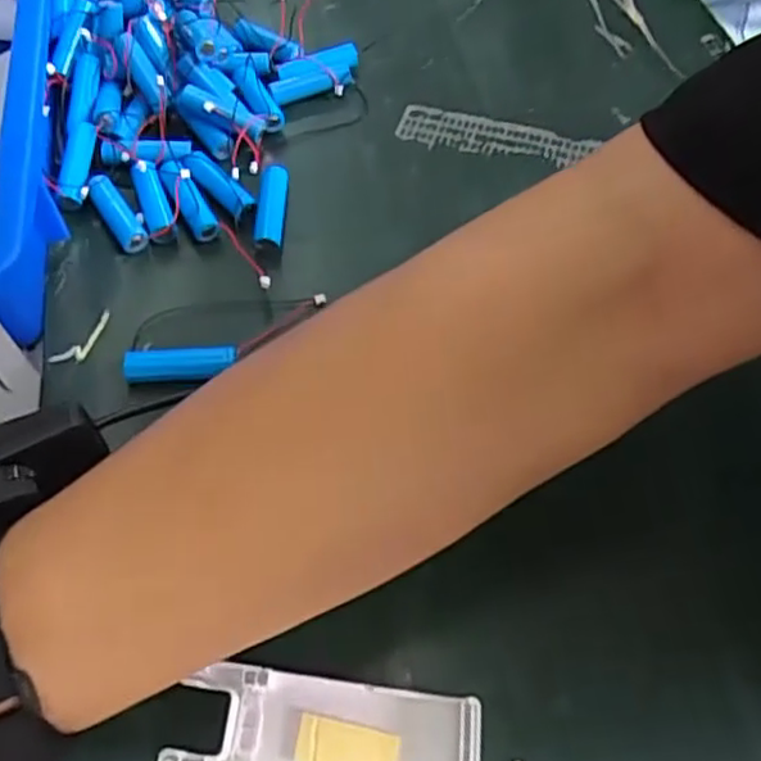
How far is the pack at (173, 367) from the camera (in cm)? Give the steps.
Opposite edges: (123, 365), (235, 361)
Real span ≈ 5.1 cm
Span in pixels = √((235 − 123)² + (365 − 361)²) = 112 px
Focal length ≈ 760 px
Depth = focal length × real span / span in pixels = 760 × 5.1 / 112 = 34.6 cm
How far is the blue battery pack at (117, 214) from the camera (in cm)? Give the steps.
Opposite edges: (94, 175), (141, 251)
Real span ≈ 4.5 cm
Span in pixels = √((141 − 94)² + (251 − 175)²) = 89 px
Depth = focal length × real span / span in pixels = 760 × 4.5 / 89 = 38.4 cm
